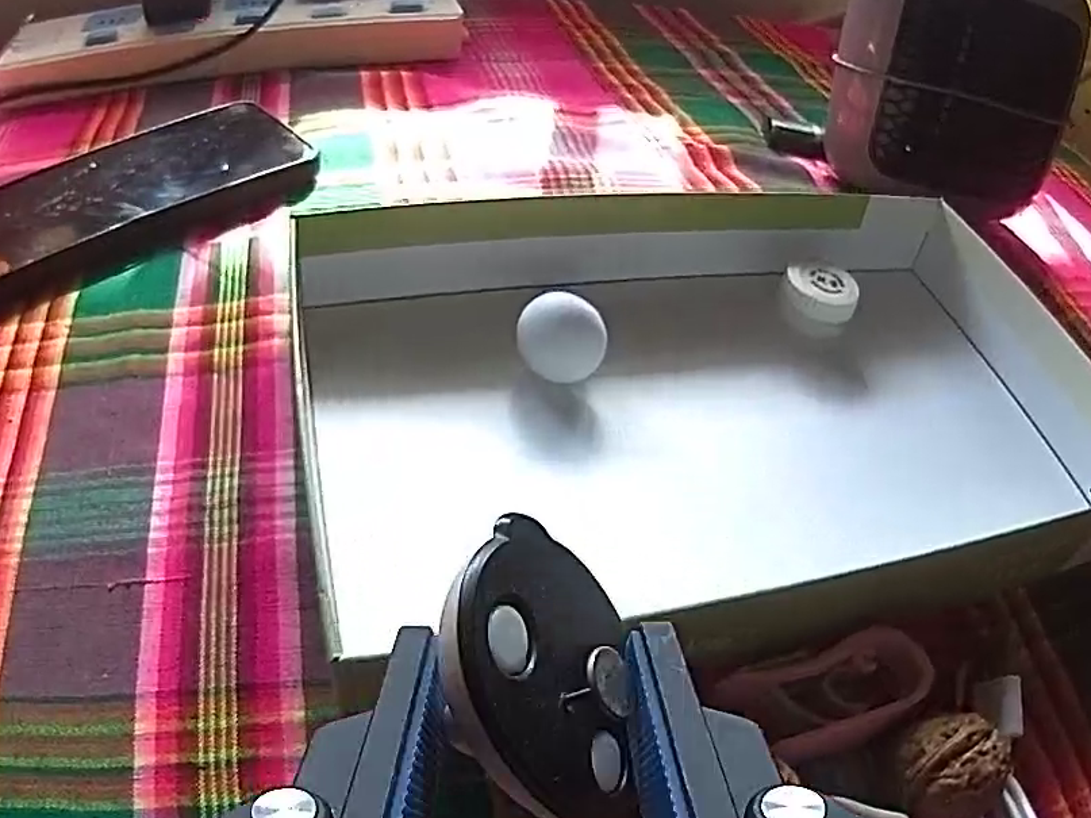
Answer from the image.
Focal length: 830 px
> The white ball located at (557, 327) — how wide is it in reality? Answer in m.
Approximately 0.025 metres.
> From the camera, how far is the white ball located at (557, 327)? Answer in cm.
22.9 centimetres, roughly.
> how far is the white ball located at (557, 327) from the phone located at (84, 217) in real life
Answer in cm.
18.2 centimetres or so.
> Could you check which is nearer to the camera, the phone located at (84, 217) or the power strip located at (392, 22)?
That's the phone.
